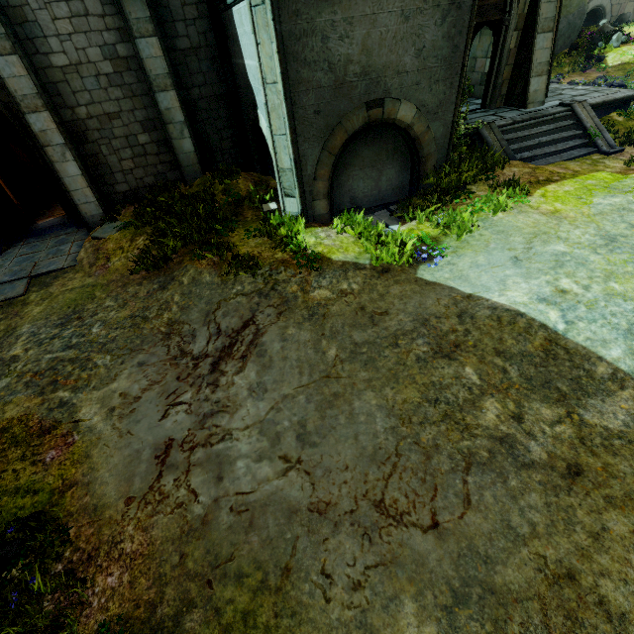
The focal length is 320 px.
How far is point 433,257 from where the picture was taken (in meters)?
6.83

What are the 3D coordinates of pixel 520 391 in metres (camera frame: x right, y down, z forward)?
(2.83, 1.04, 4.41)

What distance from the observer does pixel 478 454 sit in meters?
3.86

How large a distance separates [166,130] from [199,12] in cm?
322

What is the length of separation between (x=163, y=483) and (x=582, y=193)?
411 inches

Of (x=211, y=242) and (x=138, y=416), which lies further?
(x=211, y=242)

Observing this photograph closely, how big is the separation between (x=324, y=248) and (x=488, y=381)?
165 inches

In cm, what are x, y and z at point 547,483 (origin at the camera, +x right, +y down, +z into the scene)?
(258, 187, 355)

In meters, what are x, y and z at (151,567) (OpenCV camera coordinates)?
(-1.76, 2.65, 3.36)

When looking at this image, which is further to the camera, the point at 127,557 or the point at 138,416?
the point at 138,416

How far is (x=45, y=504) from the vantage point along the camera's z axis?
3.95 m

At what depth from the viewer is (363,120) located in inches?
283

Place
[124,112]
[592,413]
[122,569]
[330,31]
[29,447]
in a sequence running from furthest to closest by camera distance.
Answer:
[124,112] → [330,31] → [29,447] → [592,413] → [122,569]

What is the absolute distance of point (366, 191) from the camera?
28.6 feet

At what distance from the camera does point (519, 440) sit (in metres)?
3.94

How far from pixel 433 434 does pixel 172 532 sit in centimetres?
330

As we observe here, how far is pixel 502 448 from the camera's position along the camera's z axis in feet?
12.7

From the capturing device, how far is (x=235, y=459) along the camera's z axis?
4.12 m

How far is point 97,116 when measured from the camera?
921 cm

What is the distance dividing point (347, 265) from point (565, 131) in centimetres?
1015

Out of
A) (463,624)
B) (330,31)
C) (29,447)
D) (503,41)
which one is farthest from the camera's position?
(503,41)

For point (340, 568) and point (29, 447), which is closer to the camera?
point (340, 568)

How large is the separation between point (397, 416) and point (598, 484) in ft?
7.30
